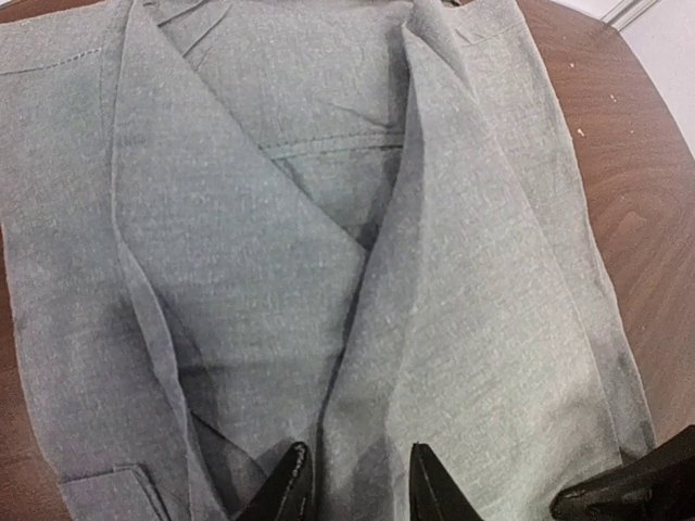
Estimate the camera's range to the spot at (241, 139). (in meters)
0.126

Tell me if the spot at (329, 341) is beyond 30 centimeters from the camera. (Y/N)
N.

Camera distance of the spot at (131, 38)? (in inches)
4.4

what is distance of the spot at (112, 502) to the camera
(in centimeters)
7.5

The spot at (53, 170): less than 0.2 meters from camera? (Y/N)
Y.

